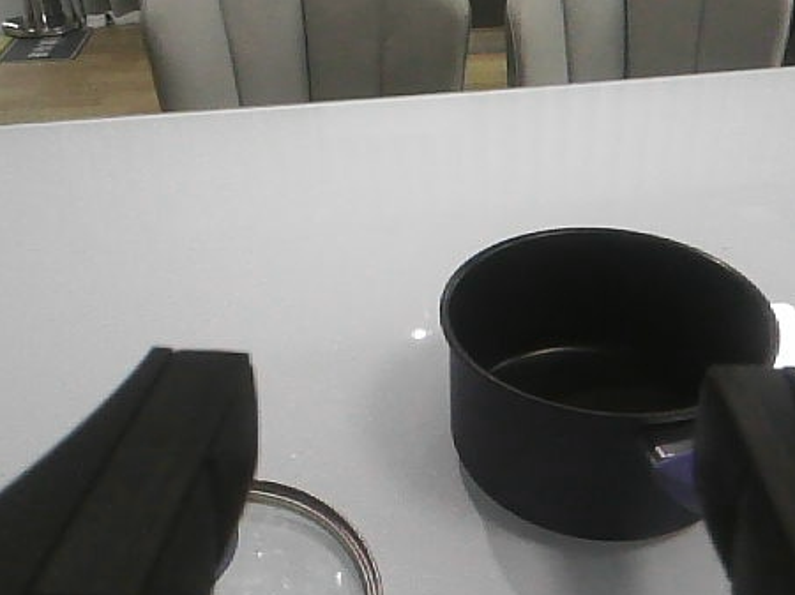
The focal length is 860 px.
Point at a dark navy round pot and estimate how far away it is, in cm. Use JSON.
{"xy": [587, 334], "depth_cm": 54.5}
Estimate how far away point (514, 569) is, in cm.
41.0
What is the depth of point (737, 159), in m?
0.82
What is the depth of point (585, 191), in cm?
76.4
